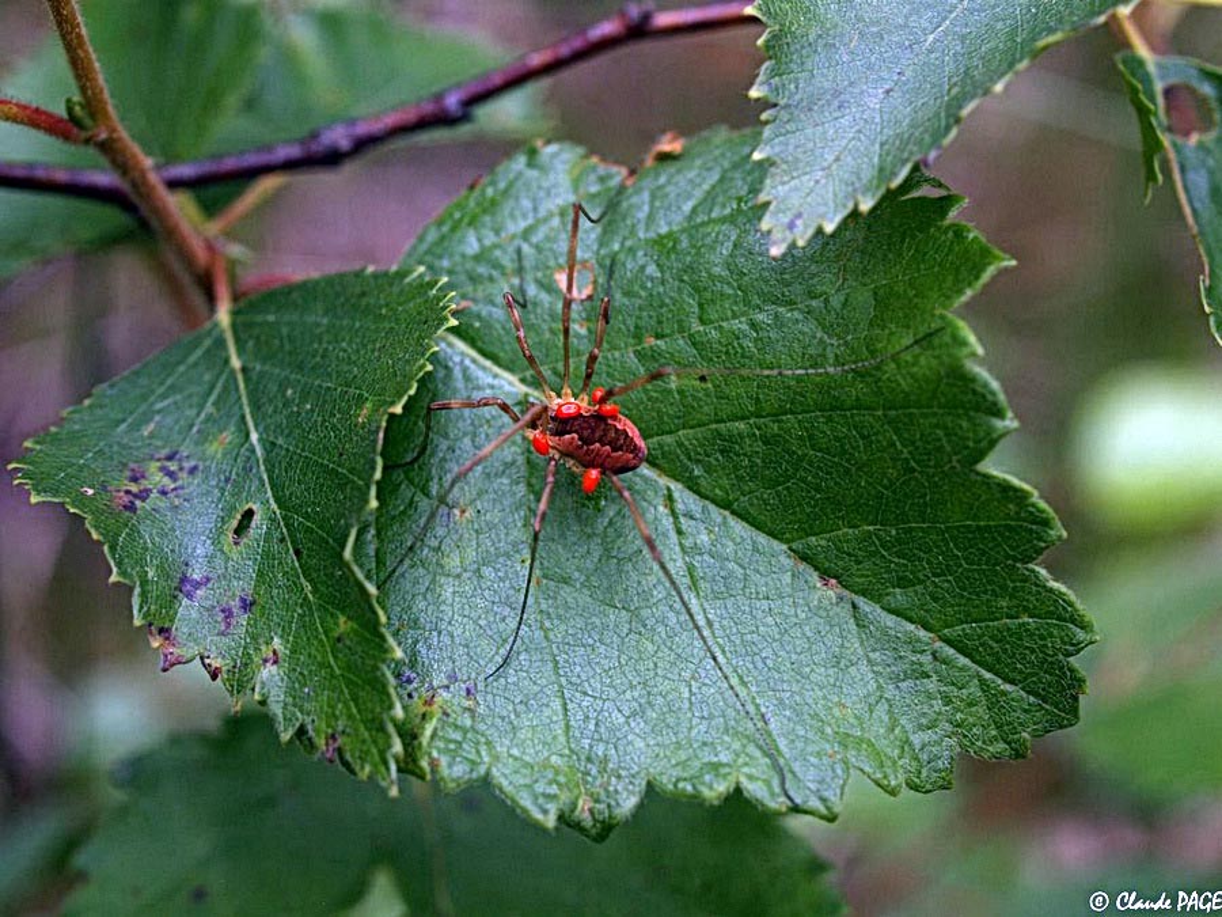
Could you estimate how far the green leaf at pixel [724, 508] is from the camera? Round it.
approx. 8 cm
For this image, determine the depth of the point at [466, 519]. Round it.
approx. 8 cm
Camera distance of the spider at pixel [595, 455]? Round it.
approx. 8 cm
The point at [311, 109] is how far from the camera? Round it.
approx. 12 cm
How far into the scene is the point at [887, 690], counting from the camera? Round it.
approx. 8 cm
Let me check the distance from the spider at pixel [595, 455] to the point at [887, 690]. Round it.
approx. 2 cm
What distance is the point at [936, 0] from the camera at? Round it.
approx. 8 cm
